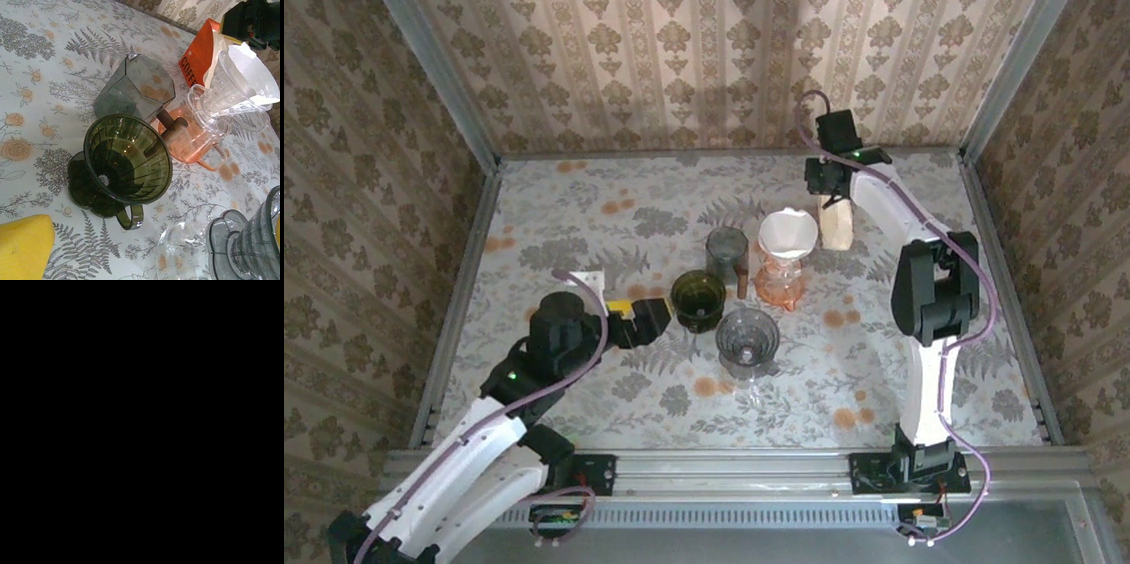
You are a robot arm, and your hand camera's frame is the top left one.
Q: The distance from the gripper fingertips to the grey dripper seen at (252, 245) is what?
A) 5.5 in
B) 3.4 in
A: A
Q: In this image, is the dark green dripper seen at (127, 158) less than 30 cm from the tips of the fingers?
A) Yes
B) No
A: A
